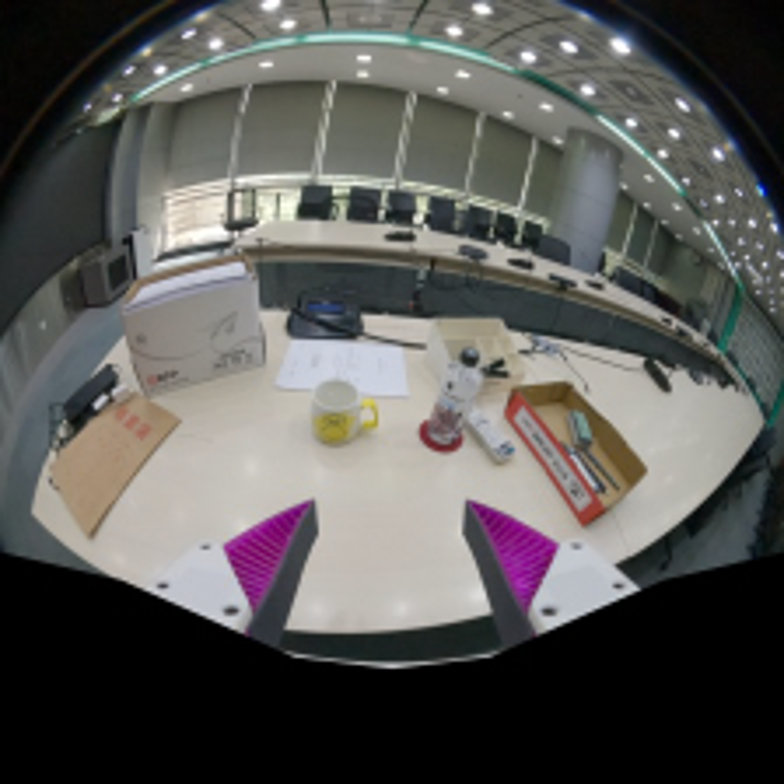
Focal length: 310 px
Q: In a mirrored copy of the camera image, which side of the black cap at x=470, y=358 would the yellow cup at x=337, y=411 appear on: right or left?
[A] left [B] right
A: B
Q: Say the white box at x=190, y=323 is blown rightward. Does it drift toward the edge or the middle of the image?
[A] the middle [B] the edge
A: A
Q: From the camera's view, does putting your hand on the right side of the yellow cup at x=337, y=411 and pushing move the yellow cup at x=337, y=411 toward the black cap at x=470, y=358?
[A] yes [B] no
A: B
